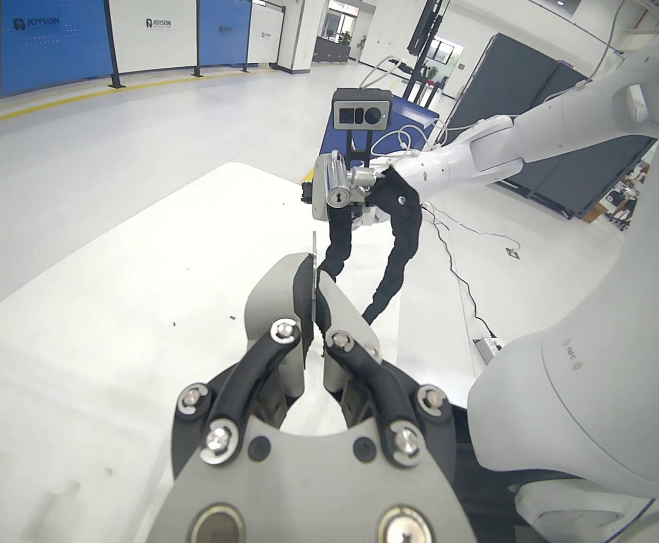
Question: Quick one: depth of the spot at pixel x=73, y=516?
Answer: 7.3 in

Question: At what distance from the camera does the spot at pixel x=64, y=247 appear?
Answer: 43.5 in

Question: Does the spot at pixel x=183, y=17 or the spot at pixel x=461, y=385 sit farther from the camera?
Answer: the spot at pixel x=183, y=17

Question: How far is it from the spot at pixel x=142, y=64 over to the spot at pixel x=207, y=330?
Answer: 157.4 in

Question: Tell me the distance from the viewpoint to the spot at pixel x=207, y=330.
Answer: 15.0 in

